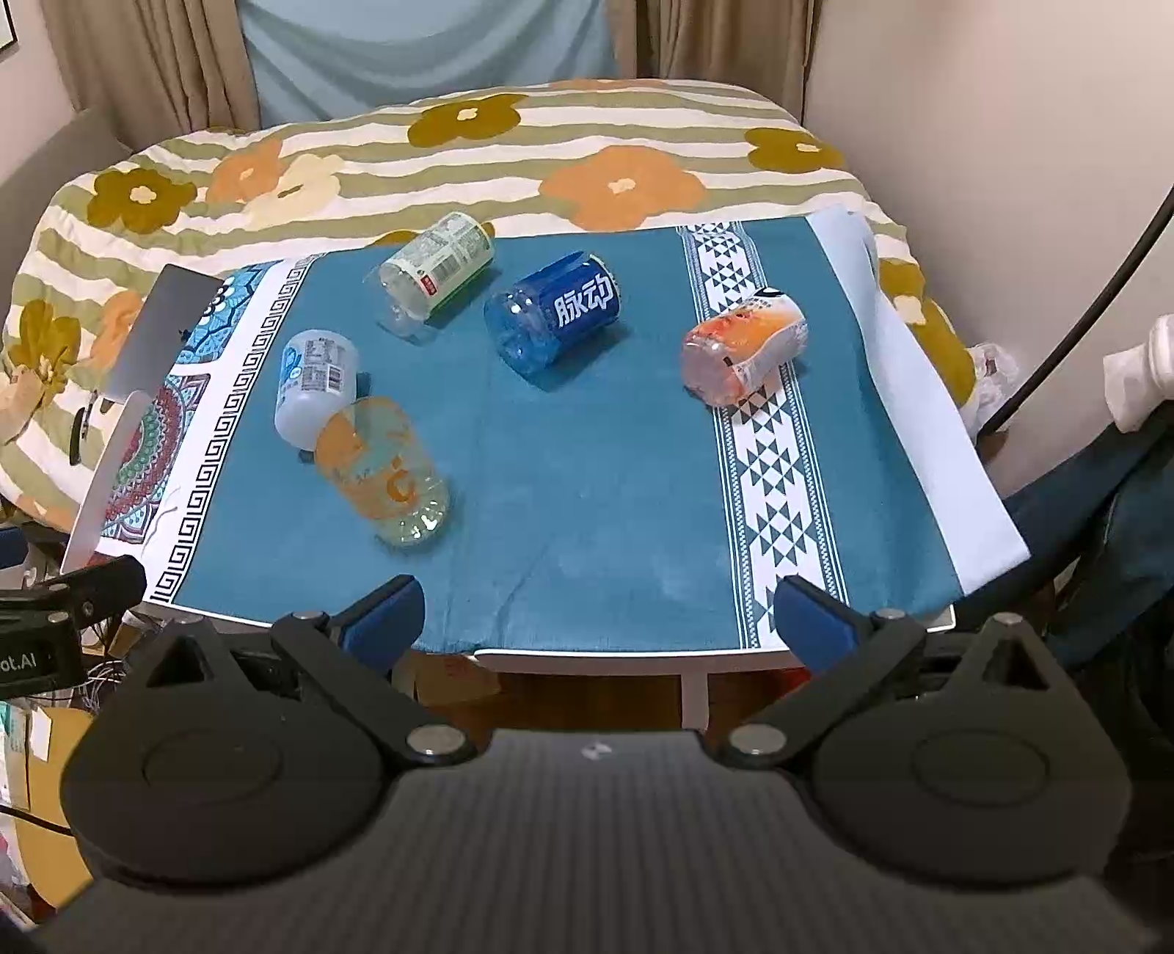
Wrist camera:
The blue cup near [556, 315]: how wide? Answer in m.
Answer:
~0.063 m
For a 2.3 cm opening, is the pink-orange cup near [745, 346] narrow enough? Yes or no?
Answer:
no
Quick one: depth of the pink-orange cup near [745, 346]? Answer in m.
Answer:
~0.347 m
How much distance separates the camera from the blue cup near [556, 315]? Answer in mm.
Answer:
~370 mm
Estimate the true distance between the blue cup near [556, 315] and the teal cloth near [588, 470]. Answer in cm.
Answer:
~10.9 cm
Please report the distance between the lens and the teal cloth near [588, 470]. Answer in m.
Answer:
~0.363 m
